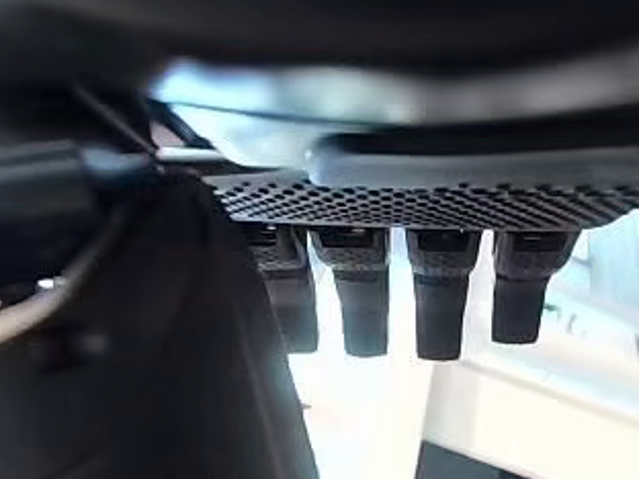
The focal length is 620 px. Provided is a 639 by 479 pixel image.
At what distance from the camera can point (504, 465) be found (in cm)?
40.9

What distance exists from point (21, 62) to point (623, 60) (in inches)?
1.96

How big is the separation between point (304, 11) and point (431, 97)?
13 mm

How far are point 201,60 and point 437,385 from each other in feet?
1.339

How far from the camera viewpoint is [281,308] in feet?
0.516

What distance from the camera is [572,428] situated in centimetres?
44.9

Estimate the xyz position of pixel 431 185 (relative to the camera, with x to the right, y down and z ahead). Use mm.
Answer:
(13, -6, 71)

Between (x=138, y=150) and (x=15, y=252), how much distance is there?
14mm

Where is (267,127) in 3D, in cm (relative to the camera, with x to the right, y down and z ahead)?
(-0.5, -1.1, 6.3)

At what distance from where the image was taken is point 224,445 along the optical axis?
0.062m

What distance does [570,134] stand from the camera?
0.058 meters

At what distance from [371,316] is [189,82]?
4.55 inches

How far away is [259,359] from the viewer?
0.066m

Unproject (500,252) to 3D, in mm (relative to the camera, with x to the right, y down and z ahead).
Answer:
(47, 3, 153)

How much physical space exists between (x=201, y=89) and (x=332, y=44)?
0.013 metres

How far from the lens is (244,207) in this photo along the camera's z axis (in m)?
0.105

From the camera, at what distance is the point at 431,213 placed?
0.322 ft

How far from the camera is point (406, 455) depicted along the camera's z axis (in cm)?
39.3
